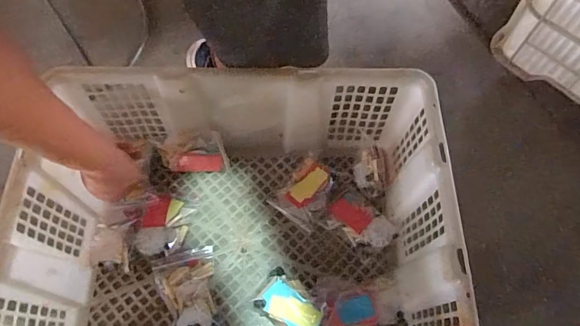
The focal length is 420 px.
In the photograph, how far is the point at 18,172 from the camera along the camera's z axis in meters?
0.448

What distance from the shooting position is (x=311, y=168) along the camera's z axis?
2.029 feet

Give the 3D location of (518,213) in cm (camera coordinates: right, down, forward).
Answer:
(37.9, 8.3, 68.9)

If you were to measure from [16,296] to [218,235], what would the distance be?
24.3cm

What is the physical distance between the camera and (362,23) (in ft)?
2.508

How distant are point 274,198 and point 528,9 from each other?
461 millimetres

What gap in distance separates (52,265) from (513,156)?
0.697 meters

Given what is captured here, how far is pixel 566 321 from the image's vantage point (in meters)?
0.630

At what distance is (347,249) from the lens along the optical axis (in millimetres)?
572

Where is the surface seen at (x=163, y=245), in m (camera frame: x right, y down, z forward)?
(-0.170, 0.110, 0.559)

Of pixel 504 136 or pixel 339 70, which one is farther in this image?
pixel 504 136

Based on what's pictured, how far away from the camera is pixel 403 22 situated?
0.770 meters

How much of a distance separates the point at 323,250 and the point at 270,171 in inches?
5.67

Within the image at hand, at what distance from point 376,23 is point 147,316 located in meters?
0.616

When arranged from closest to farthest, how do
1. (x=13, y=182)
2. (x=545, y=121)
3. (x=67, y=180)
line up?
(x=13, y=182) < (x=67, y=180) < (x=545, y=121)

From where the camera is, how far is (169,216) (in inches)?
22.80

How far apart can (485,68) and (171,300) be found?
2.033ft

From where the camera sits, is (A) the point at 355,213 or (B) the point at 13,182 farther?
(A) the point at 355,213

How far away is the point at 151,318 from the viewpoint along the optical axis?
1.757ft

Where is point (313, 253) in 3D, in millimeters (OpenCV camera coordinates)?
(33, 126, 581)

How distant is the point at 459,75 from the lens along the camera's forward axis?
721 millimetres

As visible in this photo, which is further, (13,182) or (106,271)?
(106,271)

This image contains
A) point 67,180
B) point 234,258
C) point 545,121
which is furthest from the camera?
point 545,121
